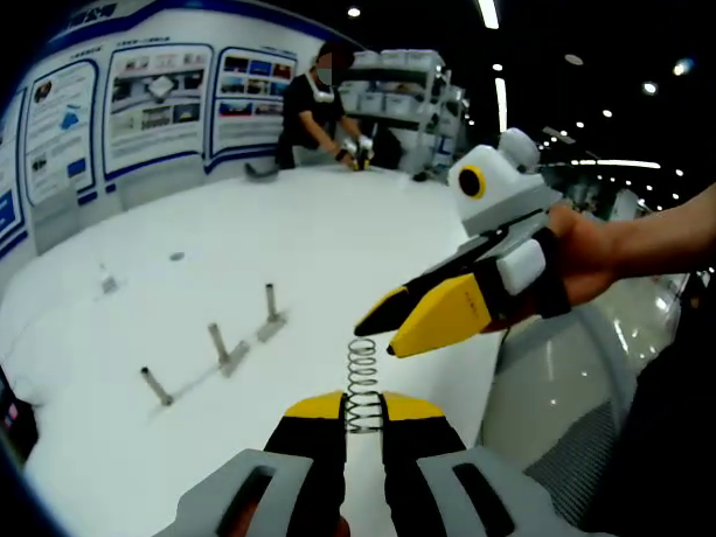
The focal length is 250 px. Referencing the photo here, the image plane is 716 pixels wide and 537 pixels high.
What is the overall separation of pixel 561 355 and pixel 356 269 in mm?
378

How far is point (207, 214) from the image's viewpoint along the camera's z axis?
2.060 ft

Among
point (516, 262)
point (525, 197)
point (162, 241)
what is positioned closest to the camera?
point (516, 262)

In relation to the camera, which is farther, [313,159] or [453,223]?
[313,159]

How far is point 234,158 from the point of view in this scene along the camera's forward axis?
2014 mm

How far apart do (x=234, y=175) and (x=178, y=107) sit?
3.102ft

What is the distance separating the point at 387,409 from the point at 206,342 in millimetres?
278

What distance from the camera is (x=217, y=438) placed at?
17.0 centimetres

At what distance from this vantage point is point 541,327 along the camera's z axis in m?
0.280

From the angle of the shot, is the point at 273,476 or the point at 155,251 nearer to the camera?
the point at 273,476

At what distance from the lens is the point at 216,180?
196.2 cm

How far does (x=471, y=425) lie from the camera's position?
0.709 feet

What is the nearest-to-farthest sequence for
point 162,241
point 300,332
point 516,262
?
point 516,262 → point 300,332 → point 162,241

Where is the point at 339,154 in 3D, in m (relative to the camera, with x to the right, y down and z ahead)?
(-0.110, -0.679, 1.366)

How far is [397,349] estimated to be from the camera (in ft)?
0.388

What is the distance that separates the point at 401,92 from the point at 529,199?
3912mm

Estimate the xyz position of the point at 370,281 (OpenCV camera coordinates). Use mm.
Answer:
(23, 24, 441)

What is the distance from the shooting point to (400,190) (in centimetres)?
113.8

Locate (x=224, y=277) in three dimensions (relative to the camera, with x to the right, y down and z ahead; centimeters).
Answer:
(-23.3, 1.4, 39.0)

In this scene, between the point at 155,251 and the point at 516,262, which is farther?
the point at 155,251

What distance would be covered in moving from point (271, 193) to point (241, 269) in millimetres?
540

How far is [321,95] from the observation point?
1262 mm
